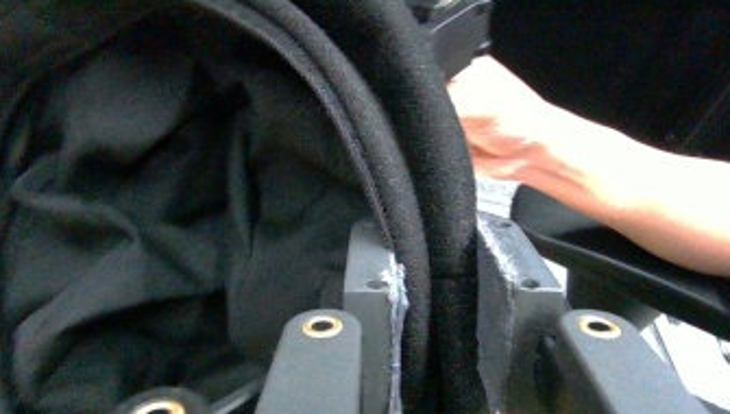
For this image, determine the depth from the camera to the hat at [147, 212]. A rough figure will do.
7 inches.
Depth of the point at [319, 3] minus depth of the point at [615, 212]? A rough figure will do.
-9 inches.
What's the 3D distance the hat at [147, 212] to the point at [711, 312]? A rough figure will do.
15 inches.
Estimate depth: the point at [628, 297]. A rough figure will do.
14 inches.
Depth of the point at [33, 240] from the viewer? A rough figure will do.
7 inches.
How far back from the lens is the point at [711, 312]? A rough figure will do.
13 inches.
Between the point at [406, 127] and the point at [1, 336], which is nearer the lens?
The point at [406, 127].
